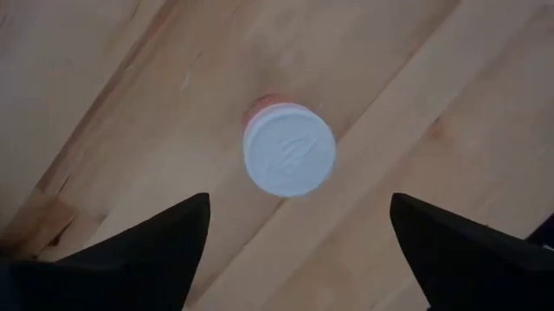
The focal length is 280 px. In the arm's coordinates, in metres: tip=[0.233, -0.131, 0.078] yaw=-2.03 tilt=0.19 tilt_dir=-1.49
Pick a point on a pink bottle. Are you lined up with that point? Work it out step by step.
Pink bottle: pixel (288, 149)
Going straight down, the gripper lands at: (295, 192)
Offset right in the image ≈ -0.003 m
Offset up in the image ≈ 0.020 m
Image right, in the arm's axes = (cos(yaw), sin(yaw)) = (cos(-2.03), sin(-2.03)) = (-0.443, -0.896)
Image up, in the arm's axes = (-sin(yaw), cos(yaw)) = (0.896, -0.443)
Move = offset right × image right + offset up × image up = -0.003 × (-0.443, -0.896) + 0.020 × (0.896, -0.443) = (0.019, -0.006) m
Target = tip + move = (0.233, -0.131) + (0.019, -0.006) = (0.252, -0.137) m
Distance to move = √(0.019² + (-0.006)²) = 0.01992 m
Lined up (within 0.02 m)? 0.01992 < 0.02, so yes
